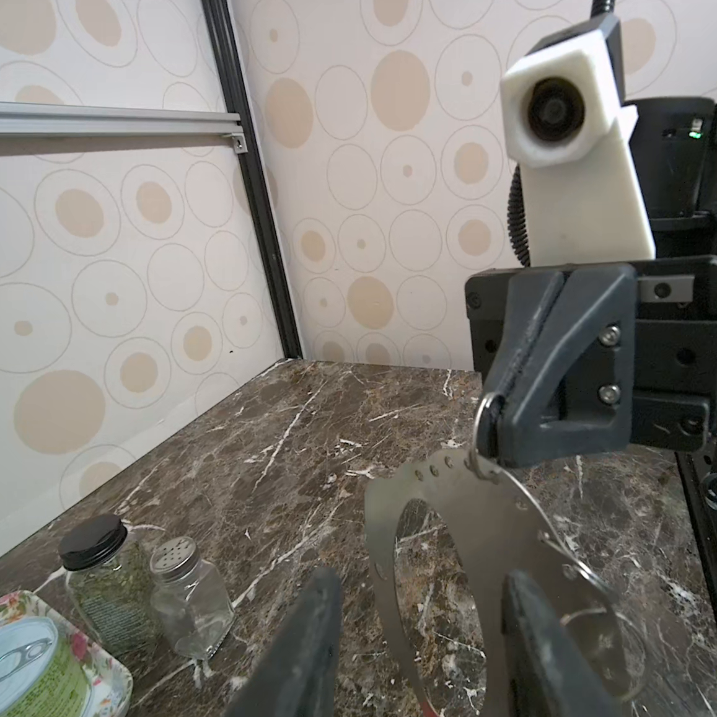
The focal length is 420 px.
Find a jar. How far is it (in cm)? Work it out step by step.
Pixel: (189, 598)
Opposite edges: (165, 542), (214, 654)
Size in the image = sqrt((214 - 165)^2 + (654 - 542)^2) = 122 px
Physical size: about 9.8 cm
Distance from the camera = focal length * physical size / size in the image = 420 * 9.8 / 122 = 33.7 cm
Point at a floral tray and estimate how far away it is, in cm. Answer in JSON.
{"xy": [111, 681], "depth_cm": 32.6}
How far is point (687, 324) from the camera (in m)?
0.15
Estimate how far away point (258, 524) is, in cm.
46.6
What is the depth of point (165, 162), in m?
0.67
